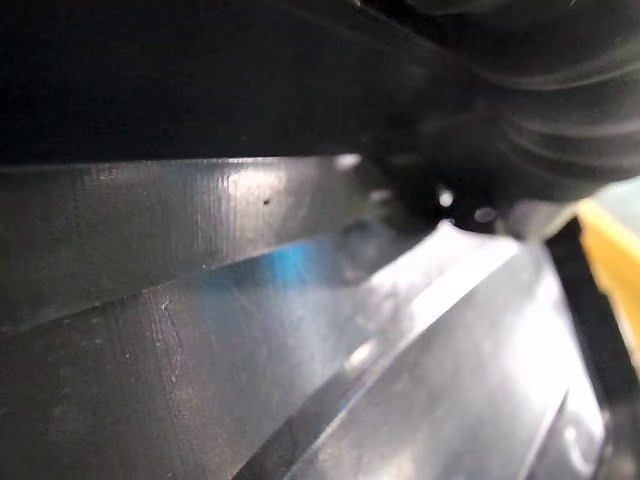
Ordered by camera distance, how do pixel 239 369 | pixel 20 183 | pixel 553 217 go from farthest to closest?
pixel 553 217
pixel 239 369
pixel 20 183

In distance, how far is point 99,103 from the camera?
0.160ft

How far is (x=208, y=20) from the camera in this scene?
4.8cm

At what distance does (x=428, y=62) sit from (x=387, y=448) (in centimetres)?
10.1

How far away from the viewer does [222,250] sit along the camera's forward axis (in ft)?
0.21

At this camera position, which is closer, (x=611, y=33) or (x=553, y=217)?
(x=611, y=33)

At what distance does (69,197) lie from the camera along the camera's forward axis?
0.164 ft

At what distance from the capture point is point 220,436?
0.209 feet

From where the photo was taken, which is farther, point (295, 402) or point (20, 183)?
point (295, 402)

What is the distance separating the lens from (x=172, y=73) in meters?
0.05

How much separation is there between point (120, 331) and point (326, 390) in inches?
1.97

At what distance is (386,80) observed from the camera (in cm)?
6.6

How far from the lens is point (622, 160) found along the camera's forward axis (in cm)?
6.3

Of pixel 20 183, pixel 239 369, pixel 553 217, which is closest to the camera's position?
pixel 20 183

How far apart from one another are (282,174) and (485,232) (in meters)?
0.08

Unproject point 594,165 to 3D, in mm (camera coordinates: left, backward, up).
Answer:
(-58, -67, 19)

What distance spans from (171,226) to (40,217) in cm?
1.9

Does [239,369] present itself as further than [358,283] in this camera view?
No

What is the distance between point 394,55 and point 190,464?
9.1 centimetres

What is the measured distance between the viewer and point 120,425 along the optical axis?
0.05 metres

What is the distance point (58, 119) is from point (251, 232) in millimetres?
37

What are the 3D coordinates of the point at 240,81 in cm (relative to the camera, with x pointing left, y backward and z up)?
(1.7, -5.7, 3.1)

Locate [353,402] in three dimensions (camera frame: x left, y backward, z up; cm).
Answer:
(-0.6, -8.5, -4.2)
